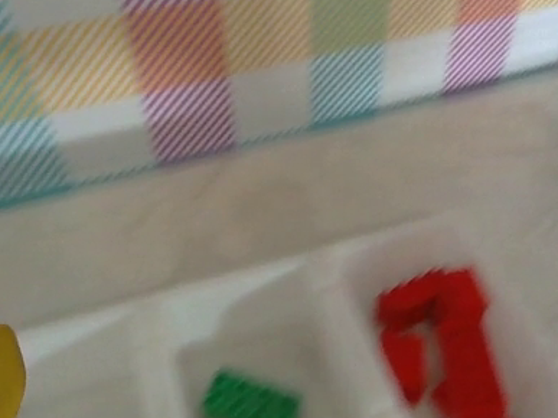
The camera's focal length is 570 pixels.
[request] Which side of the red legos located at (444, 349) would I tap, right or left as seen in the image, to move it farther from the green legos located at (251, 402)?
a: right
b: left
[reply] b: left
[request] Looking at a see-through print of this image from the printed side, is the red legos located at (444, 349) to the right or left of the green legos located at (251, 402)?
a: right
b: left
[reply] a: right
